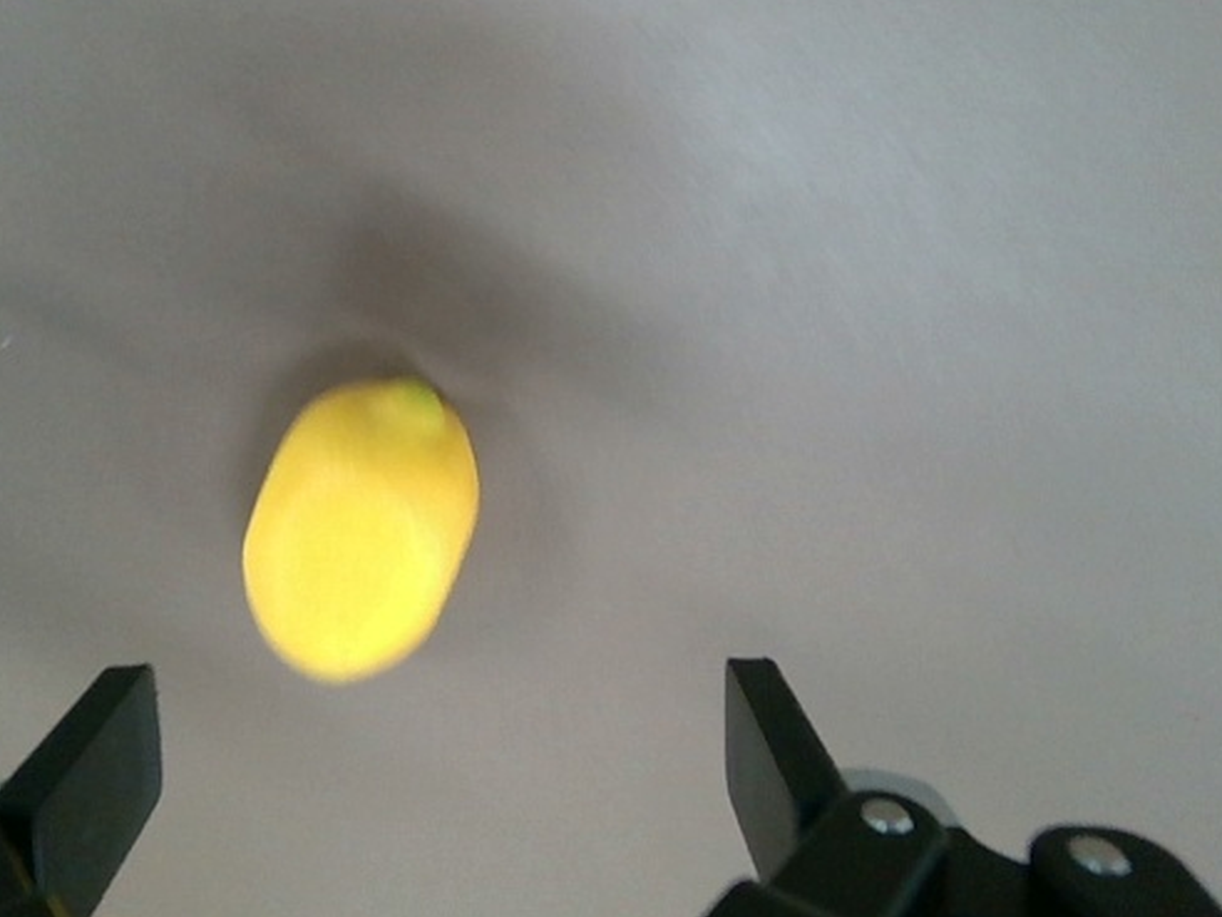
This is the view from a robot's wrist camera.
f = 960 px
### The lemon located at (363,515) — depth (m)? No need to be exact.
about 0.24 metres

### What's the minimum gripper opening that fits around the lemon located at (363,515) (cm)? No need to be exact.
about 6 centimetres

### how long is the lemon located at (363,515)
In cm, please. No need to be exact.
about 8 centimetres

